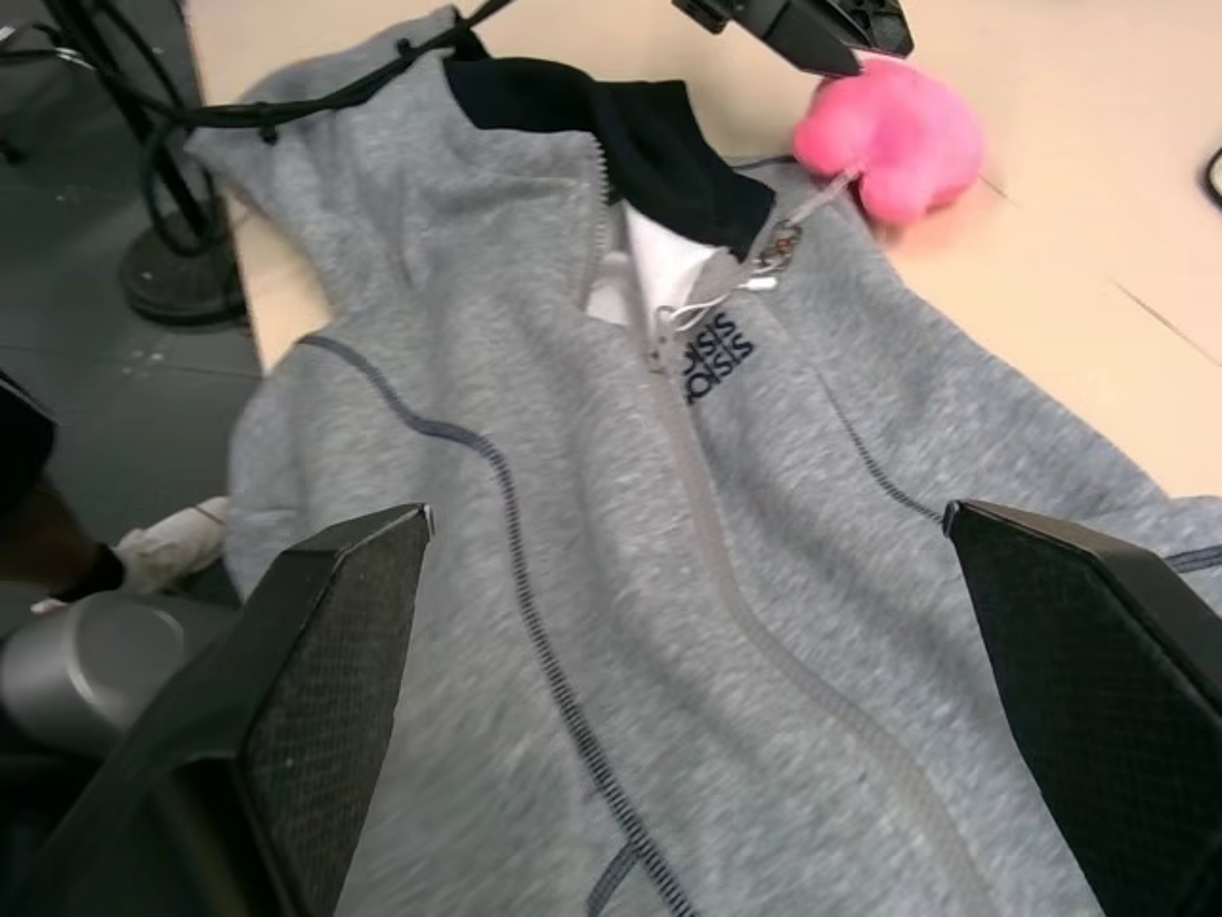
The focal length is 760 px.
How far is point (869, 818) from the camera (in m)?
0.193
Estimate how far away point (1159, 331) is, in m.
0.339
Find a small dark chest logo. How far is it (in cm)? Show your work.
Location: (711, 358)
Edges: (691, 340), (725, 377)
Span in pixels = sqrt((725 - 691)^2 + (377 - 340)^2) = 50 px
Physical span: about 2.1 cm
Depth = focal length * physical span / span in pixels = 760 * 2.1 / 50 = 31.9 cm
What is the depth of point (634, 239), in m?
0.328
